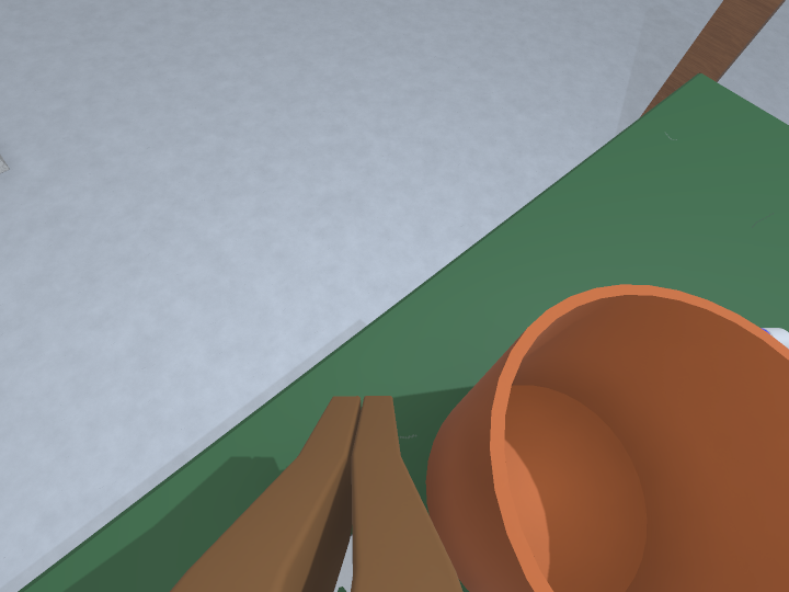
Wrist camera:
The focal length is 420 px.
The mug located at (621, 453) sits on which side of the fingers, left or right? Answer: Right.
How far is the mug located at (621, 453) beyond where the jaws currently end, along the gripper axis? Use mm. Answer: About 53 mm.
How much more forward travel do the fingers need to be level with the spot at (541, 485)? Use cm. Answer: About 4.3 cm.
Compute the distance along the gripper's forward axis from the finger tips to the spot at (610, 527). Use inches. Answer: About 1.4 in.
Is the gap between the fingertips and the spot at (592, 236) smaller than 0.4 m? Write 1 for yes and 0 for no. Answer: 1
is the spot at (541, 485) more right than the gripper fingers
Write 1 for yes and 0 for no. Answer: 1
